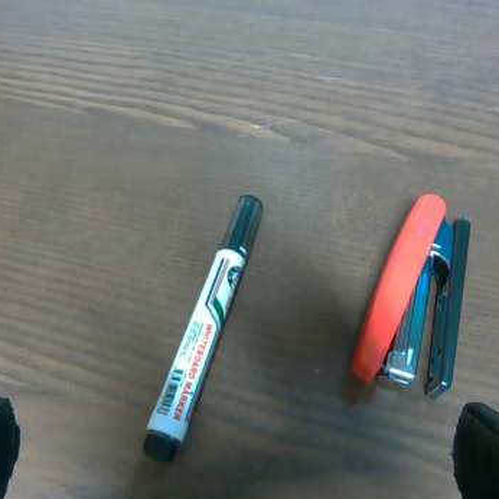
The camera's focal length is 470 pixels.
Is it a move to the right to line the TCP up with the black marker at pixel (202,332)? nope
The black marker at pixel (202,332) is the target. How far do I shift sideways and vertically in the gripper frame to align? 0.012 m left, then 0.049 m down
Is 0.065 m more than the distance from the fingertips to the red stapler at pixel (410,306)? nope
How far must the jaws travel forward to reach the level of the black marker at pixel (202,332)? 0.103 m
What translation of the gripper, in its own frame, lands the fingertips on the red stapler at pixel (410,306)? 0.083 m right, then 0.042 m down, then 0.113 m forward
